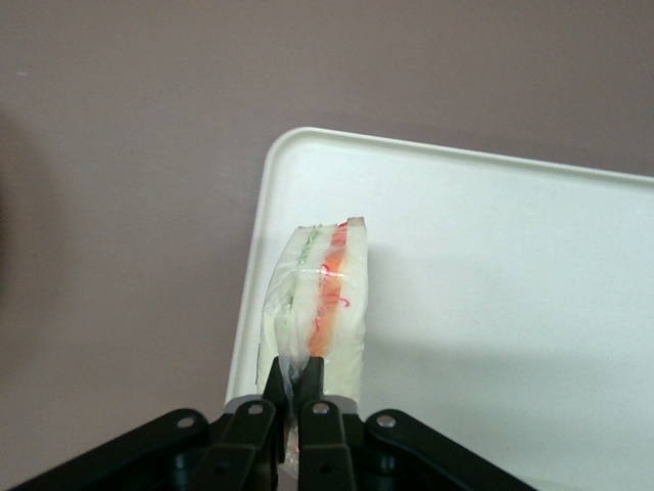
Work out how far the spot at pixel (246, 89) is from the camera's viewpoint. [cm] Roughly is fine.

33 cm

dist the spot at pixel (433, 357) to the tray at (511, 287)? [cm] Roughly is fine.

8 cm

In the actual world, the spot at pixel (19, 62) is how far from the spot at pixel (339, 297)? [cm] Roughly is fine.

38 cm

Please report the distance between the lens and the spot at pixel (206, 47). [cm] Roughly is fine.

34 cm

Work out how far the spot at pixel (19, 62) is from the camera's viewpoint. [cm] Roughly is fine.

35 cm

